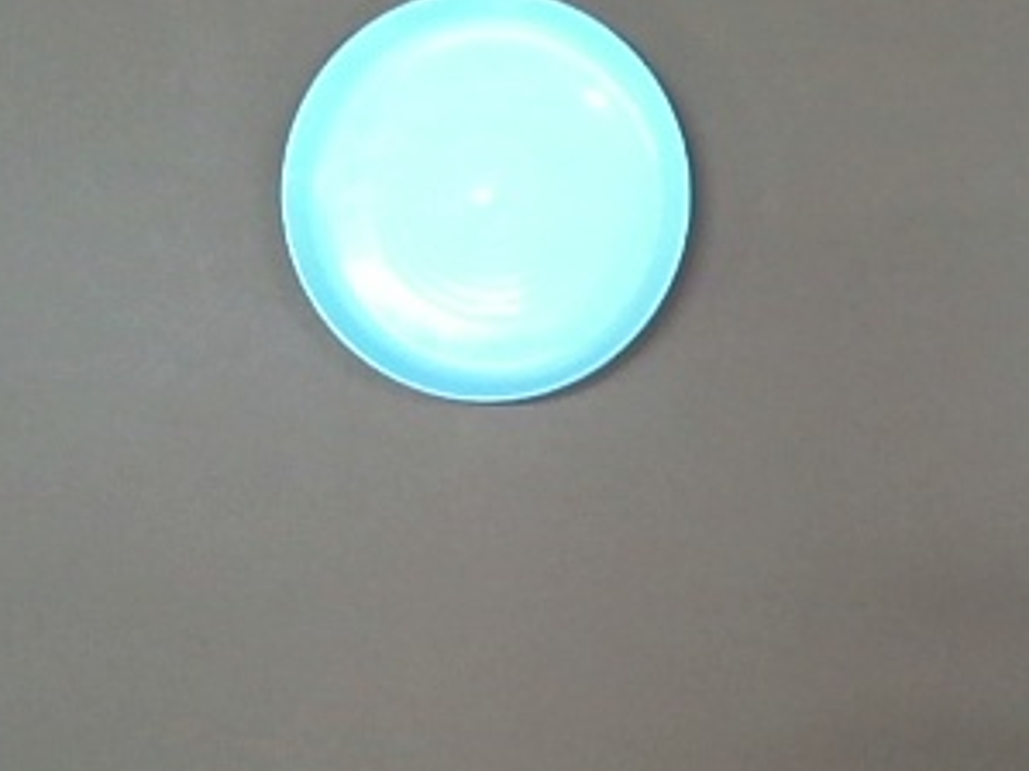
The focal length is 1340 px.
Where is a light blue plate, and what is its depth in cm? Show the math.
Location: (483, 180)
Edge pixels: (283, 194), (690, 194)
Apparent size = 690 - 283 = 407 px
True size ~ 18.6 cm
Distance from the camera = focal length * true size / apparent size = 1340 * 18.6 / 407 = 61.2 cm
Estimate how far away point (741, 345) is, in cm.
62.6
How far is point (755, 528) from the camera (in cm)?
63.2
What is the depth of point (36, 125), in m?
0.618
